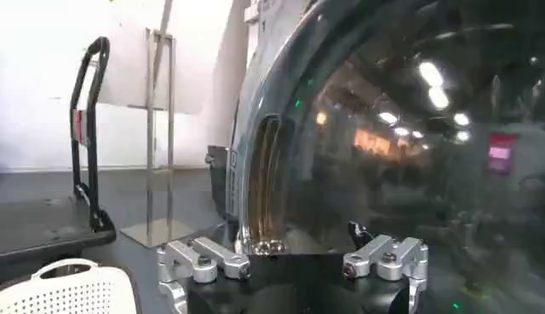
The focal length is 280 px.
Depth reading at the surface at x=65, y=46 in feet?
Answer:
8.7
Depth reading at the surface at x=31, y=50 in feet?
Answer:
8.2
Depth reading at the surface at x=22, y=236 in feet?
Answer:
3.0
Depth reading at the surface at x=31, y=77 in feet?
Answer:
8.2
